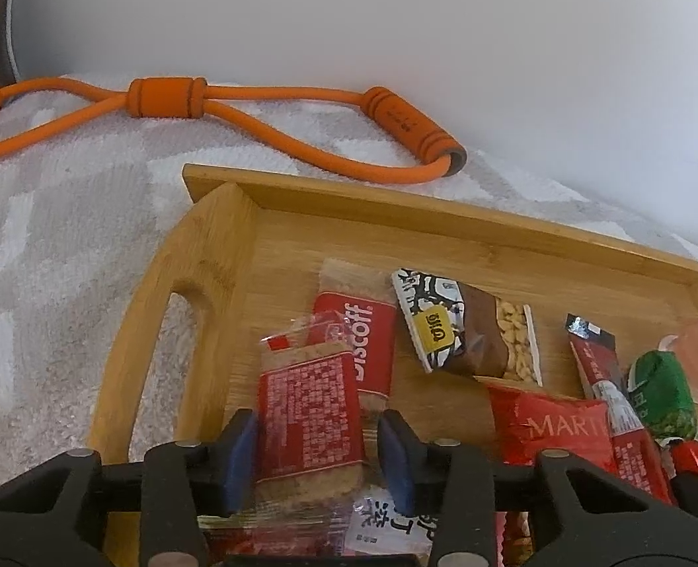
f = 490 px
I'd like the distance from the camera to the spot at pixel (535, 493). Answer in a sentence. Looking through the camera, the spot at pixel (535, 493) is about 8.8 cm away.
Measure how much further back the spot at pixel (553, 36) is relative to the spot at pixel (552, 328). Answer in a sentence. The spot at pixel (553, 36) is more remote from the camera than the spot at pixel (552, 328) by 9.6 cm.
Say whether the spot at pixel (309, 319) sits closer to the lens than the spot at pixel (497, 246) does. yes
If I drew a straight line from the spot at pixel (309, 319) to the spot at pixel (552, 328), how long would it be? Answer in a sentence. The vector from the spot at pixel (309, 319) to the spot at pixel (552, 328) has a length of 12.5 cm.
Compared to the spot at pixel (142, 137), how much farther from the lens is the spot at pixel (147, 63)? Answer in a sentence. The distance from the camera to the spot at pixel (147, 63) minus the distance to the spot at pixel (142, 137) comes out to 11.3 cm.
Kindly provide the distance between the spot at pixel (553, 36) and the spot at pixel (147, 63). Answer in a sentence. From the spot at pixel (553, 36) to the spot at pixel (147, 63) it is 37.1 cm.
